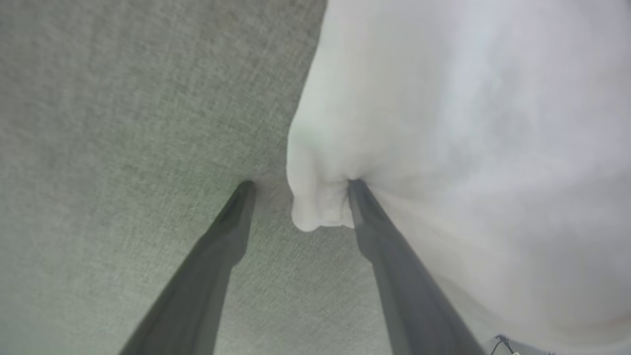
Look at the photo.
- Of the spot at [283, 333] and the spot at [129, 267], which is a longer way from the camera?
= spot at [283, 333]
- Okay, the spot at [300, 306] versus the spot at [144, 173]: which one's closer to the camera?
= spot at [144, 173]
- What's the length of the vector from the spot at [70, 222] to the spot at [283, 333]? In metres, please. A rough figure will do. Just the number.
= 0.11
